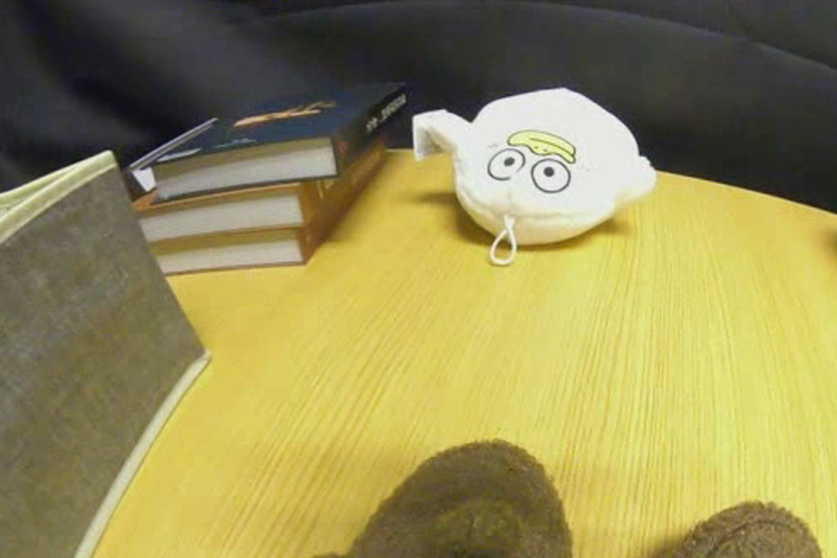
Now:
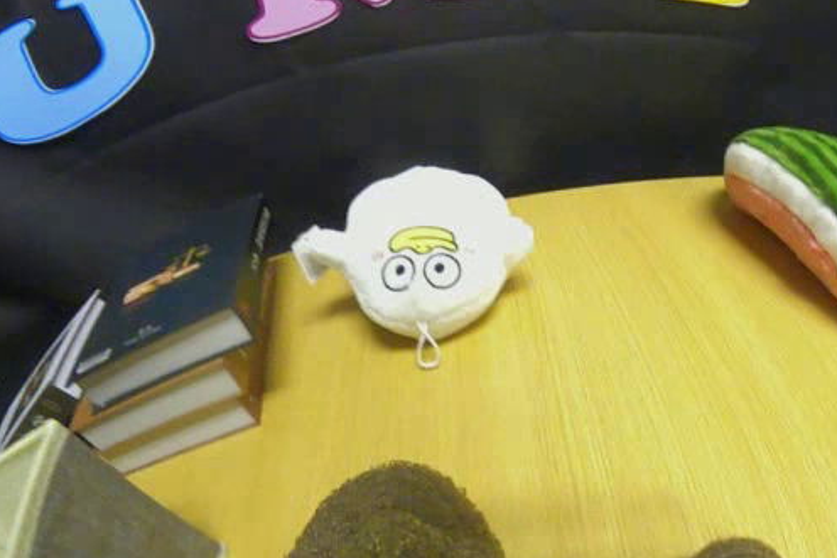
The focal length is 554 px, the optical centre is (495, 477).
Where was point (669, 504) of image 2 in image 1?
[704, 468]
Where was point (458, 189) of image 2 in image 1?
[595, 118]
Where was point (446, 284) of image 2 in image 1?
[550, 188]
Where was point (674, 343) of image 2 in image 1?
[762, 325]
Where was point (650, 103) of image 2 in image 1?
[818, 134]
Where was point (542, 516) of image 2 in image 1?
[559, 424]
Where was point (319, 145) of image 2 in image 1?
[479, 66]
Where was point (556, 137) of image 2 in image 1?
[716, 132]
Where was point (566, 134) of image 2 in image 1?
[727, 133]
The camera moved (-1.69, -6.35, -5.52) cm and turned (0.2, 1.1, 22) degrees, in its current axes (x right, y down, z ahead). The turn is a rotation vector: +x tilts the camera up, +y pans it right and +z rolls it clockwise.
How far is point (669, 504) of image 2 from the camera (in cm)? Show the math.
In image 1: (704, 468)
Lens distortion: too large to triangulate
Estimated depth ≈ 32.8 cm
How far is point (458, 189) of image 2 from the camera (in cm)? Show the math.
In image 1: (595, 118)
Lens distortion: too large to triangulate
Estimated depth ≈ 41.3 cm
